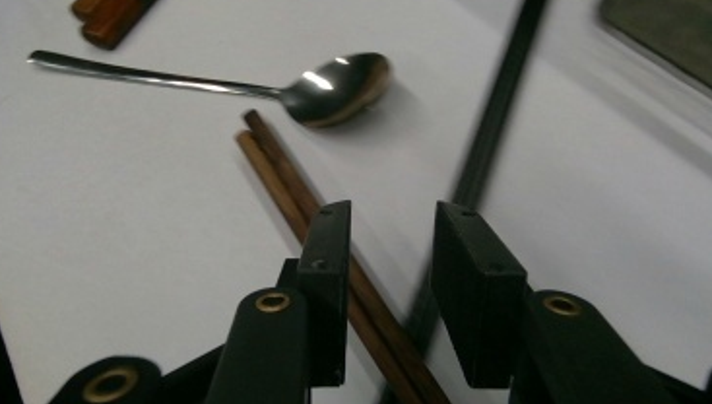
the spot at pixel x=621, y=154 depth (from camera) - 0.153 m.
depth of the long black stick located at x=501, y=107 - 0.167 m.
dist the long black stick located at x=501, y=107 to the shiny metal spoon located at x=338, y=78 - 0.065 m.
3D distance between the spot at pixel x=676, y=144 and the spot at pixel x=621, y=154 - 0.020 m.
